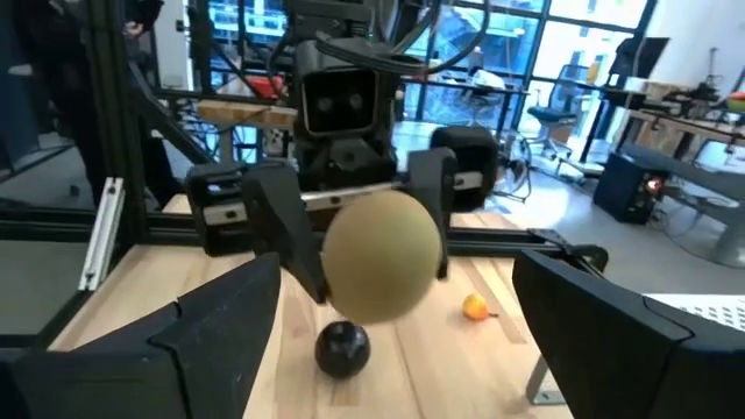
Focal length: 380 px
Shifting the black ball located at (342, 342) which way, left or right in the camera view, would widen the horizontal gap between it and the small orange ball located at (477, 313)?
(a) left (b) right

a

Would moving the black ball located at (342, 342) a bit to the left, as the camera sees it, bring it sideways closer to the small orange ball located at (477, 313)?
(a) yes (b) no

b

